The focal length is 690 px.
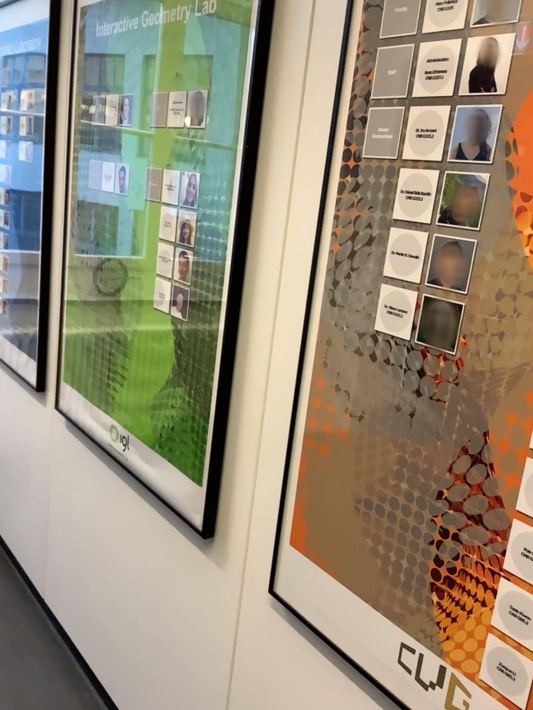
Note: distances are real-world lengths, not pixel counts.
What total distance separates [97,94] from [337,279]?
1.09 metres

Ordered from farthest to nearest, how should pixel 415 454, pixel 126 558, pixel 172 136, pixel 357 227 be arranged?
pixel 126 558 → pixel 172 136 → pixel 357 227 → pixel 415 454

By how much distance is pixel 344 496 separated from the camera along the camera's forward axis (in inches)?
47.2

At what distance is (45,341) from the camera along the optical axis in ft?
7.47

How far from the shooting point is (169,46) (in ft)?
5.17

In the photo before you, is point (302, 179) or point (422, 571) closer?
point (422, 571)

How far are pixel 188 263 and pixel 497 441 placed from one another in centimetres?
85

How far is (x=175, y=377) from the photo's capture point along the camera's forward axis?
163 cm

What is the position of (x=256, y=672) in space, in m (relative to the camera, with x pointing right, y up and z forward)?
(-0.02, -0.67, 1.48)

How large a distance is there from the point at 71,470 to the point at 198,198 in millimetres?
1134

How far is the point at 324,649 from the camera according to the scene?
1273 millimetres

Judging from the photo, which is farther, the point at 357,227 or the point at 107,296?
the point at 107,296

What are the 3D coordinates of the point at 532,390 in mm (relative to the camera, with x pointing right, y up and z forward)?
(343, -45, 898)

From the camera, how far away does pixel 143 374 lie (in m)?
1.77

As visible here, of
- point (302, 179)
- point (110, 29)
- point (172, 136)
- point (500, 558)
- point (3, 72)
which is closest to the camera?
point (500, 558)

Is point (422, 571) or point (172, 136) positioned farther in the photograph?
point (172, 136)

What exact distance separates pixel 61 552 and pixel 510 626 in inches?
70.7

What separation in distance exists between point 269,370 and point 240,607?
537mm

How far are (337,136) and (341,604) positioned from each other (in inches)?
31.6

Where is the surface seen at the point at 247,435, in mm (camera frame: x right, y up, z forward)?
(-41, -168, 1450)

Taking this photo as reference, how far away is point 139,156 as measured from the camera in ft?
5.64

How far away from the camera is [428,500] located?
1.05 meters

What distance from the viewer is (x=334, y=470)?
1.22 m
